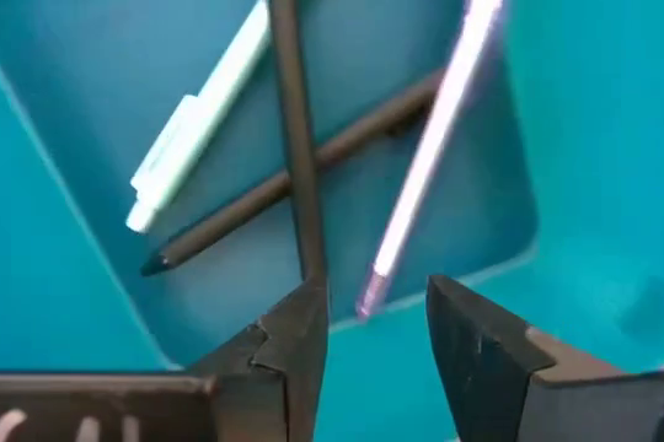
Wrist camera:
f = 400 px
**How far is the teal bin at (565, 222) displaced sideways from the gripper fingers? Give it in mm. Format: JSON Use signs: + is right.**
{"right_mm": 71}

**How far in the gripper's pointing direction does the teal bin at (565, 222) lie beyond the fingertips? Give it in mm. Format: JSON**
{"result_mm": 44}

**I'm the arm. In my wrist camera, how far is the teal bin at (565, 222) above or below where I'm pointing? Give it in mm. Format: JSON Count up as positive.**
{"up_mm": 5}

